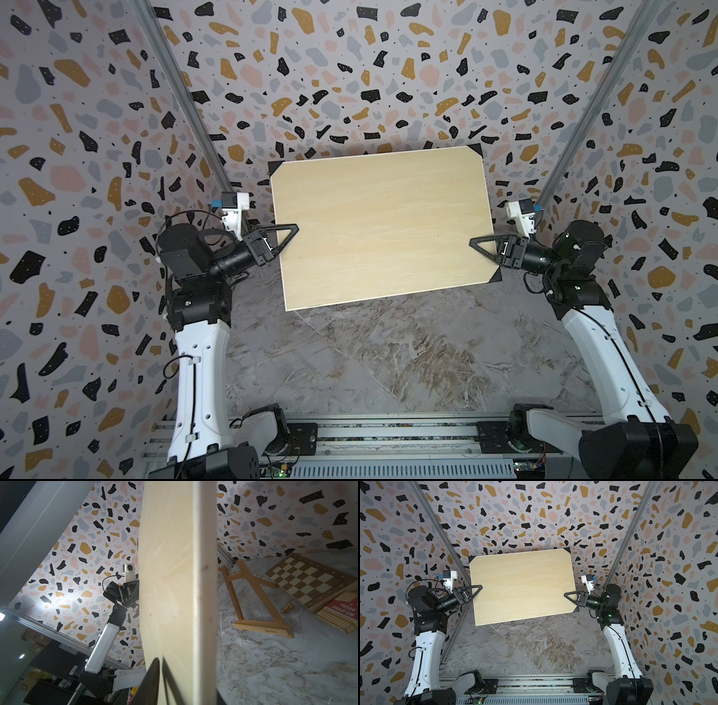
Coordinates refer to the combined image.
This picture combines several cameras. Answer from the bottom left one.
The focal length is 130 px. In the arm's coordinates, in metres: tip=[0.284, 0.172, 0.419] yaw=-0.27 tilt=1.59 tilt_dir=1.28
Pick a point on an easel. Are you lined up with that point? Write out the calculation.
Easel: at (261, 628)
Where the gripper would land if lowered vertically: (177, 663)
Error right in the picture ≈ 0.051 m
Error up in the picture ≈ 0.270 m
Picture right, in the arm's axes = (cos(yaw), sin(yaw)) = (cos(-0.27), sin(-0.27)) = (0.964, -0.267)
Picture up, in the arm's axes = (-sin(yaw), cos(yaw)) = (0.267, 0.964)
Move = error right * picture right + error up * picture up = 0.051 * (0.964, -0.267) + 0.270 * (0.267, 0.964) = (0.121, 0.247) m
Goal = tip + move = (0.284, 0.172) + (0.121, 0.247) = (0.405, 0.419) m
Length of the move = sqrt(0.121^2 + 0.247^2) = 0.275 m
Lined up (within 0.02 m)? 0.275 >= 0.02, so no
